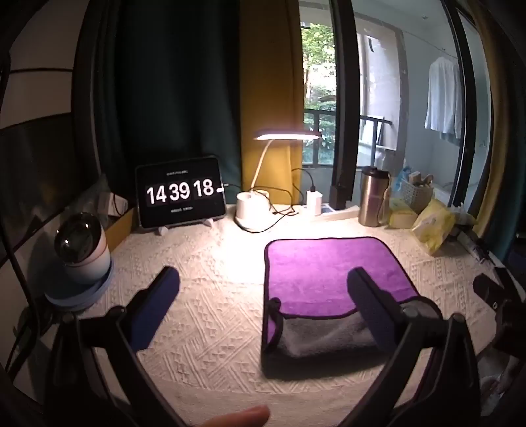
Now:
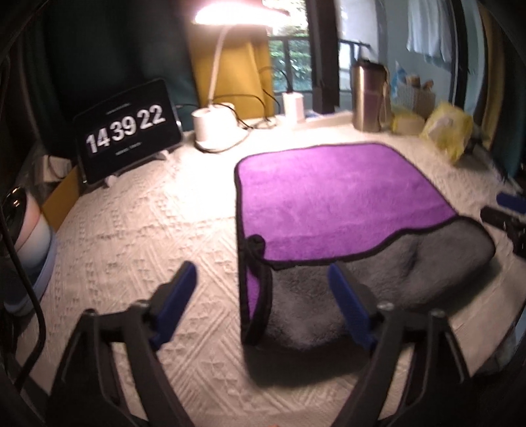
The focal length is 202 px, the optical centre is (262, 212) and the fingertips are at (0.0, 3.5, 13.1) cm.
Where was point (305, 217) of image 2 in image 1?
[307, 291]
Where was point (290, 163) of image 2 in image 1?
[304, 252]
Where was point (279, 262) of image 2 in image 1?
[288, 314]
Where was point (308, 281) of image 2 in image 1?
[302, 326]
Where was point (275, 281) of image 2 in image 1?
[284, 324]
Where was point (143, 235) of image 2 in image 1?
[197, 284]
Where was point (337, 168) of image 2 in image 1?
[336, 259]
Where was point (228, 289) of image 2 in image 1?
[256, 325]
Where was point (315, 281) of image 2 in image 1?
[306, 327]
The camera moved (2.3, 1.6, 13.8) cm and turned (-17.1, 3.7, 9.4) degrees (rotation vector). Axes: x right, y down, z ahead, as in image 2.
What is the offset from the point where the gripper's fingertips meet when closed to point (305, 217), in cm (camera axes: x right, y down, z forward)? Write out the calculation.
Match in image 1: (307, 291)
Lens distortion: small
Without the rotation = (307, 291) rotated by (17.1, -3.7, -9.4) degrees = (298, 220)
Parallax in x = 298 - 305 = -7 px, too small to triangulate
Depth by eye ≈ 21.2 cm
Right of the camera = (x - centre x) * depth / focal length = (305 - 262) * 21.2 / 202 = 4.5 cm
Down from the camera = (y - centre y) * depth / focal length = (217 - 212) * 21.2 / 202 = 0.5 cm
Offset = (right, down, depth) - fingertips = (4.5, 0.5, 21.2) - (0.0, 3.5, 13.1) = (4.5, -3.0, 8.1) cm
Between the fingers? no
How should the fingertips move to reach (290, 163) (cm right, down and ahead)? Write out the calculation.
Match in image 1: (304, 252)
Lens distortion: too large to triangulate
Depth by eye ≈ 29.8 cm
Right of the camera ≈ 4.3 cm
Down from the camera ≈ -7.5 cm
Offset = (right, down, depth) - fingertips = (4.3, -7.5, 29.8) - (0.0, 3.5, 13.1) = (4.3, -11.0, 16.7) cm
Between the fingers? no
